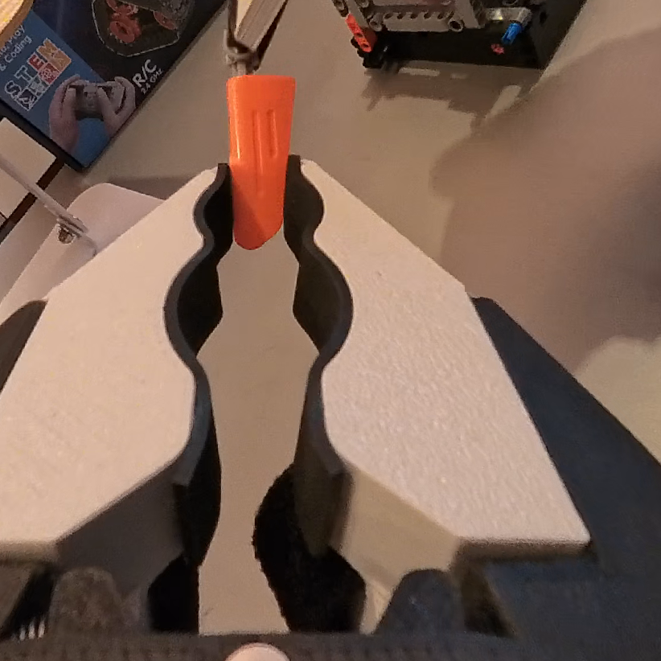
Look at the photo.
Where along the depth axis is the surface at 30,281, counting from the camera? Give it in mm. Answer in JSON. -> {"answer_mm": 432}
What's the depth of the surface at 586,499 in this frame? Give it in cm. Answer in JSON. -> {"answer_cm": 7.4}
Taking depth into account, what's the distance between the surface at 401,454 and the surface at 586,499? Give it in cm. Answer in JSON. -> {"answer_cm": 1.9}
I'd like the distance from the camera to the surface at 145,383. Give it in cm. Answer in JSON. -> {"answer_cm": 8.0}
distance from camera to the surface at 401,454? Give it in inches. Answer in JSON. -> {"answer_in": 3.0}
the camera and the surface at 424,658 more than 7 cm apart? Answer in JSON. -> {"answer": false}
